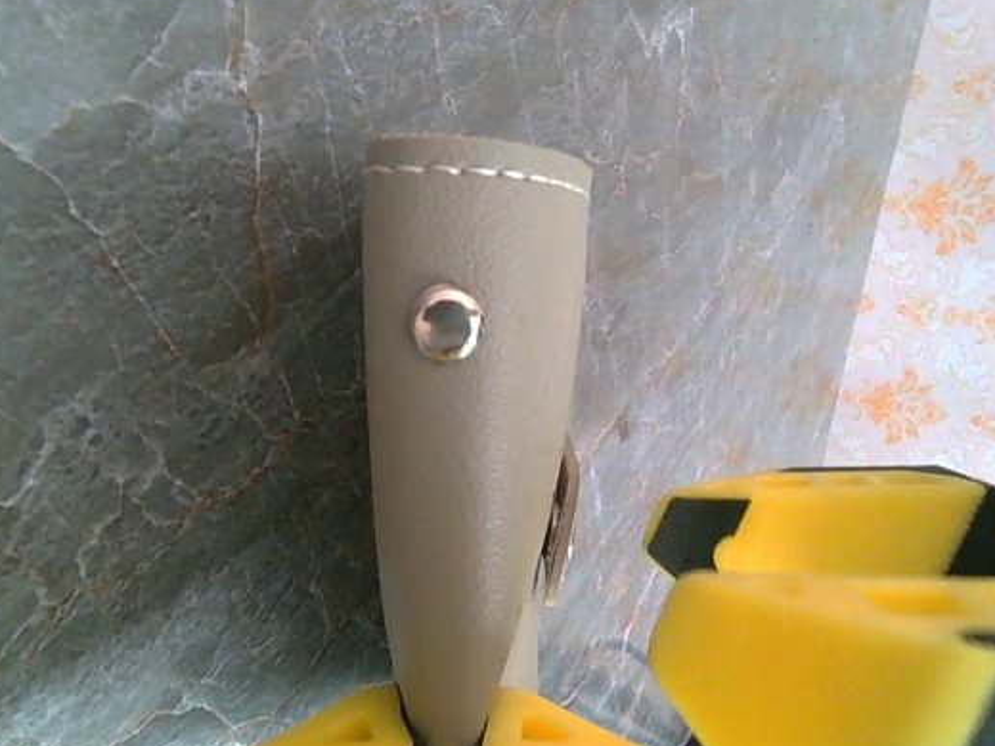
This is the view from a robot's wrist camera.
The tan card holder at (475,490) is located 1.5 in from the end effector's fingertips.
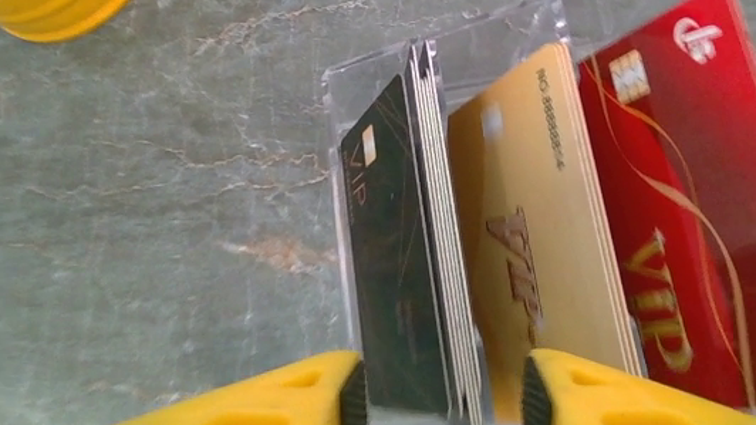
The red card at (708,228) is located 2.5 in from the end effector's fingertips.
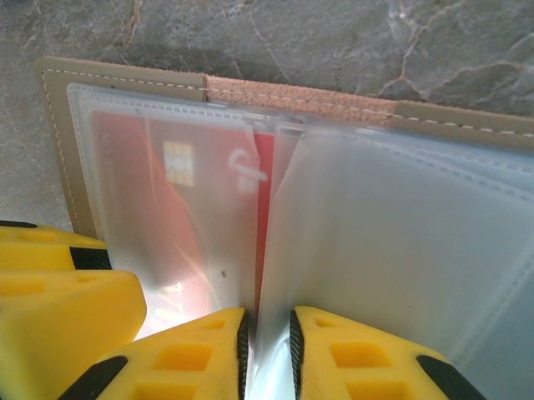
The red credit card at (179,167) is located 2.0 in from the end effector's fingertips.
